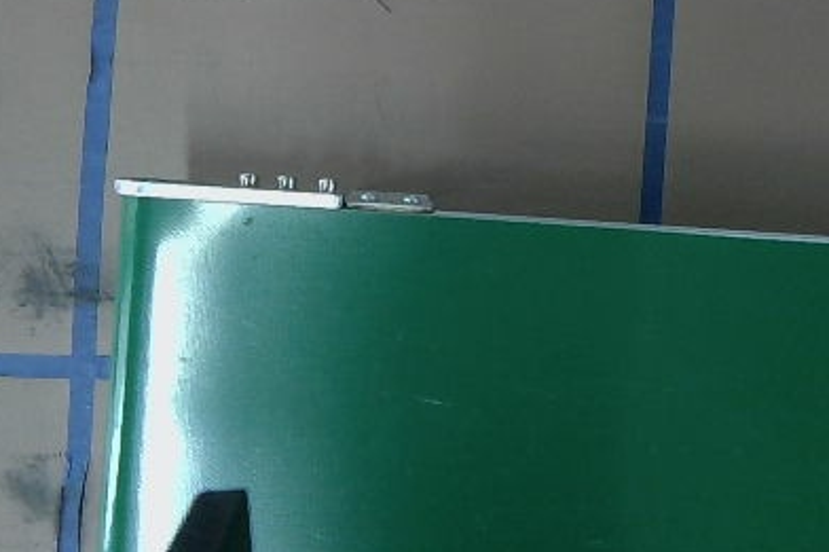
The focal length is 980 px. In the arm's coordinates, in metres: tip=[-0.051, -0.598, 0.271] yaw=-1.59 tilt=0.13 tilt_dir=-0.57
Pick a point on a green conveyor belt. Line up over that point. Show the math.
Green conveyor belt: at (629, 430)
Where the gripper would land: (462, 315)
Gap right in the picture ≈ 0.062 m
Gap up in the picture ≈ -0.044 m
Picture right, in the arm's axes = (cos(yaw), sin(yaw)) = (cos(-1.59), sin(-1.59)) = (-0.019, -1.000)
Picture up, in the arm's axes = (-sin(yaw), cos(yaw)) = (1.000, -0.019)
Move = gap right × picture right + gap up × picture up = 0.062 × (-0.019, -1.000) + (-0.044) × (1.000, -0.019) = (-0.045, -0.061) m
Target = tip + move = (-0.051, -0.598) + (-0.045, -0.061) = (-0.096, -0.659) m
Distance to move = √((-0.045)² + (-0.061)²) = 0.076 m
Already lined up (within 0.02 m)? 0.076 ≥ 0.02, so no
